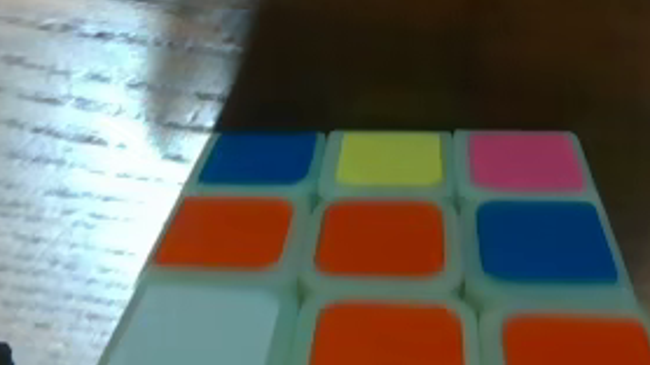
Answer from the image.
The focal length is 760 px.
<question>How far is the surface at (443, 258) to the surface at (574, 94)?</question>
<answer>About 0.039 m</answer>
<question>How far is the surface at (260, 345) to the surface at (515, 256)?</question>
<answer>About 0.031 m</answer>
<question>How far is the surface at (415, 38) to the surface at (377, 78)?</question>
<answer>About 0.008 m</answer>
